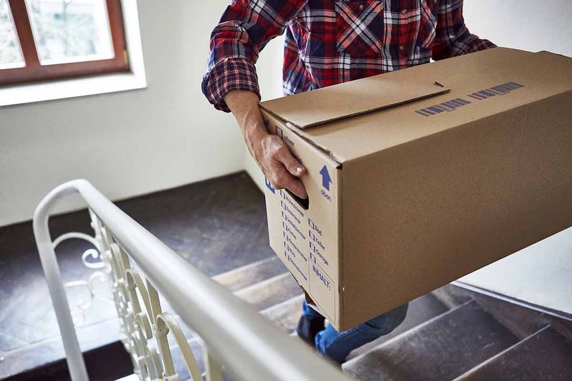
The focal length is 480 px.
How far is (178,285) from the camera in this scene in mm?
468

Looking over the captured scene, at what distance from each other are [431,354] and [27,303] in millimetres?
1737

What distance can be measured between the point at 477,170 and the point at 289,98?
1.07 ft

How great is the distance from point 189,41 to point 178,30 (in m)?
0.08

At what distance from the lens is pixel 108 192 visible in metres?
2.77

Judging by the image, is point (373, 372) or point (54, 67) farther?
point (54, 67)

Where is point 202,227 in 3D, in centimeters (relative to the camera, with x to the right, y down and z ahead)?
(-46, 20, 266)

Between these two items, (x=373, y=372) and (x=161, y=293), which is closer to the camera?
(x=161, y=293)

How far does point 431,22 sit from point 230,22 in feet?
1.48

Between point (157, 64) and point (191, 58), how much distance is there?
185mm

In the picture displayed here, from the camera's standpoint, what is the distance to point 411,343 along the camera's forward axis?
4.62 feet

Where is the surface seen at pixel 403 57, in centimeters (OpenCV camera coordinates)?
(25, -28, 102)

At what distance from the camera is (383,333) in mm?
1163

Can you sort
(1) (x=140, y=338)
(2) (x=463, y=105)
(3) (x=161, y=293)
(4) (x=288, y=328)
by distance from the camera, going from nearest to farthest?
(3) (x=161, y=293) → (2) (x=463, y=105) → (1) (x=140, y=338) → (4) (x=288, y=328)

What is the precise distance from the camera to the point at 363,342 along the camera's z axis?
47.8 inches

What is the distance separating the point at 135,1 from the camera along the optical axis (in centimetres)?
239

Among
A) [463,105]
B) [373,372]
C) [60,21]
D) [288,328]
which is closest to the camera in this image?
[463,105]

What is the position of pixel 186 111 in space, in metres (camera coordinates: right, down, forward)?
(-0.57, -0.46, 2.76)

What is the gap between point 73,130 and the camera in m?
2.54

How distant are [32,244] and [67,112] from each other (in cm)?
71

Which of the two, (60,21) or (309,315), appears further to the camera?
(60,21)

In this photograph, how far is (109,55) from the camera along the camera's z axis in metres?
2.65

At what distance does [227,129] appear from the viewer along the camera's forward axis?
9.59ft
